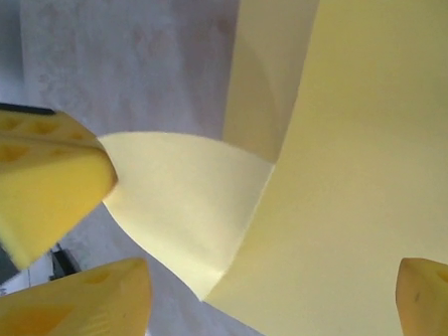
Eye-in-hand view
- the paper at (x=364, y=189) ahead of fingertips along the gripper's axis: 1.6 inches
